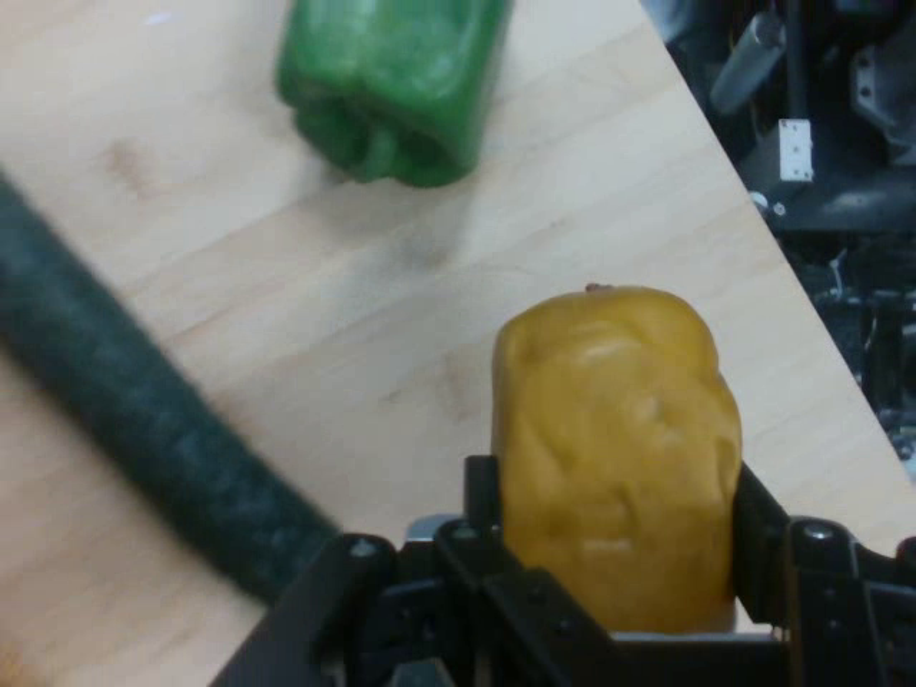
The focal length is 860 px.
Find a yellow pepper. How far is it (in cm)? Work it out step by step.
Location: (619, 422)
Endpoints: (498, 457), (740, 461)
Apparent size = sqrt((740 - 498)**2 + (461 - 457)**2) = 242 px
Physical size ~ 4.5 cm
Distance from the camera = focal length * physical size / apparent size = 860 * 4.5 / 242 = 16.0 cm
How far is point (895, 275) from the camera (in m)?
0.644
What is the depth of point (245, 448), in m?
0.265
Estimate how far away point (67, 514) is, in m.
0.289
